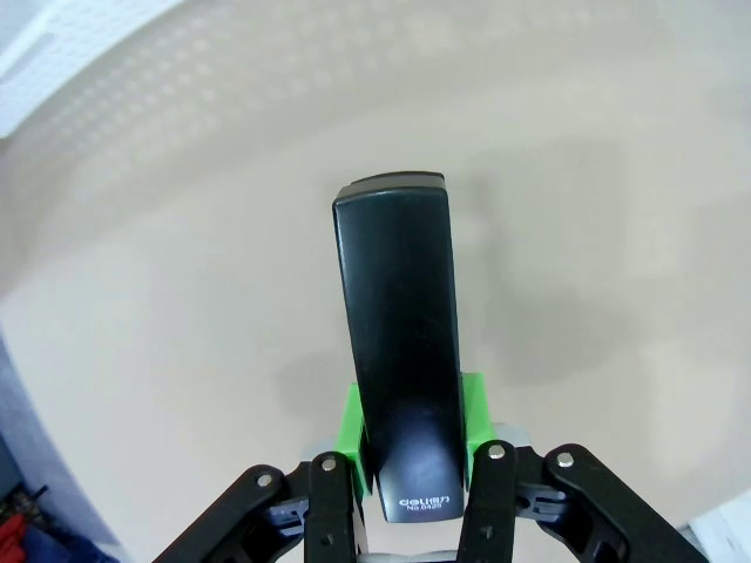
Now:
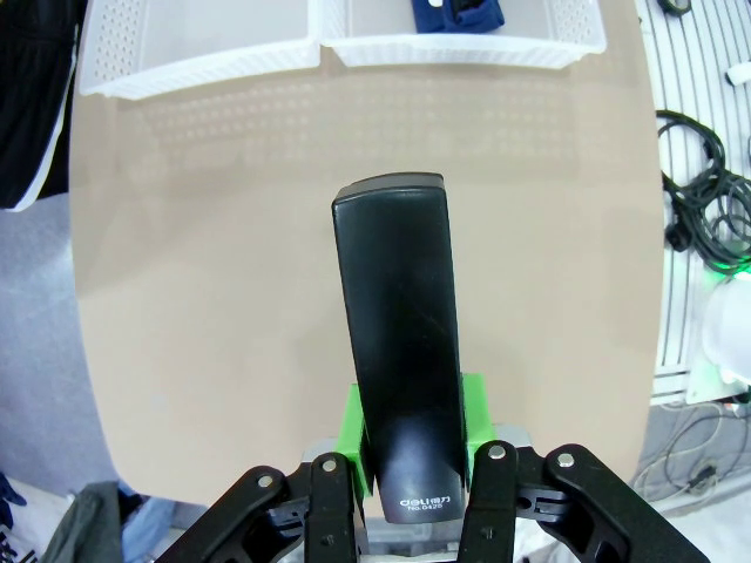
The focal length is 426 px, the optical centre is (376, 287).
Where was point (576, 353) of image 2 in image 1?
[720, 323]
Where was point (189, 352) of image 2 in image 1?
[165, 448]
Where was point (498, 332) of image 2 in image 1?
[608, 324]
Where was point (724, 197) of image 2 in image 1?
out of view
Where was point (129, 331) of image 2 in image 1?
[92, 432]
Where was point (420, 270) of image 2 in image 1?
moved
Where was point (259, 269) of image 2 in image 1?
[210, 318]
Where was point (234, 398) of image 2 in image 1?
hidden
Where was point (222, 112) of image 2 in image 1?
[99, 106]
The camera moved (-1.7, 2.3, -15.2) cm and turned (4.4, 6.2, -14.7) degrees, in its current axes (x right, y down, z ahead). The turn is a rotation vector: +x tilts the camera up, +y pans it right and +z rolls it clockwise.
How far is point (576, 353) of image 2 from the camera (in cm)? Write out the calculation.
In image 1: (720, 323)
Lens distortion: too large to triangulate
Depth by eye: about 35.8 cm
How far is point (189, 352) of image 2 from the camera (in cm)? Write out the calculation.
In image 1: (165, 448)
Lens distortion: too large to triangulate
Depth by eye: about 38.0 cm
